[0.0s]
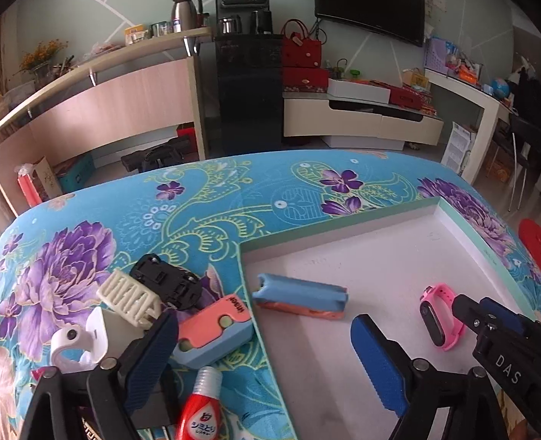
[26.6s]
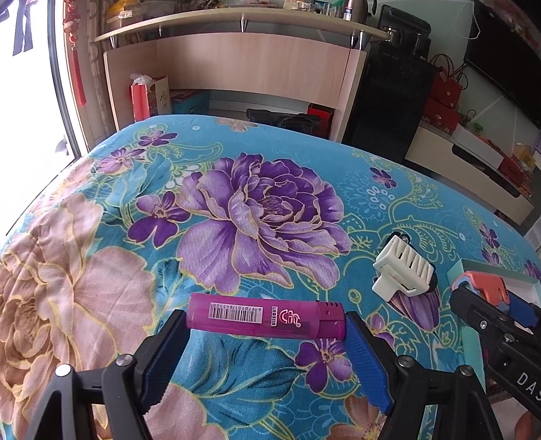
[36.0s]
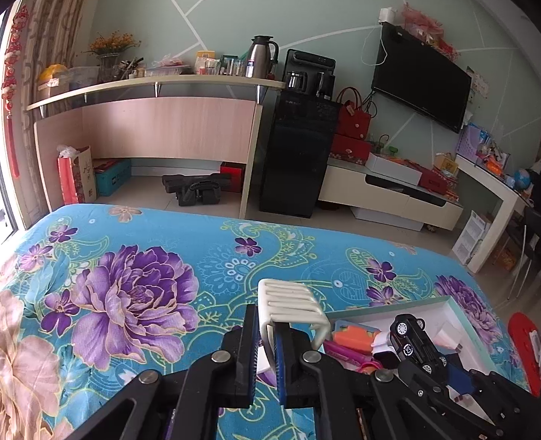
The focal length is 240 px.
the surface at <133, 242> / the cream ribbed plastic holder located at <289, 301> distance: 335 millimetres.
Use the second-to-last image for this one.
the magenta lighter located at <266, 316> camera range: 101 millimetres.
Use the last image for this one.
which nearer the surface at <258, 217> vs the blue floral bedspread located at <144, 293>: The blue floral bedspread located at <144, 293>.
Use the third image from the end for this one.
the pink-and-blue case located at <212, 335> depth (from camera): 154 millimetres.
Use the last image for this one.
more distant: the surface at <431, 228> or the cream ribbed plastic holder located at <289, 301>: The surface at <431, 228>.
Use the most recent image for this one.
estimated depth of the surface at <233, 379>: 63 millimetres.
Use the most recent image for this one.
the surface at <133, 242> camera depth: 344 millimetres.
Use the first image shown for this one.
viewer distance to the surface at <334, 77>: 1342 millimetres.
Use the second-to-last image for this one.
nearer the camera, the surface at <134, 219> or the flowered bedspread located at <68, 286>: The flowered bedspread located at <68, 286>.
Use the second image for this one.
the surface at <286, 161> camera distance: 324 millimetres.
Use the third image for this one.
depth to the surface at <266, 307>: 104 millimetres.
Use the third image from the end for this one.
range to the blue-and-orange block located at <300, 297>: 157 millimetres.
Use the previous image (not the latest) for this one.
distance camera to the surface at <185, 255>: 198 millimetres.
